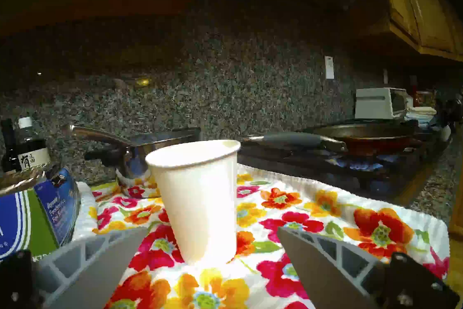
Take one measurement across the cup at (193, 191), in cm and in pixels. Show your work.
Physical size ≈ 12.1 cm
Opposite edges: (193, 142), (193, 264)
Size in pixels = 264 - 142 = 122 px
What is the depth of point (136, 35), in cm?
52.3
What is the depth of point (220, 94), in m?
0.681
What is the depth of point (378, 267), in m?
0.058
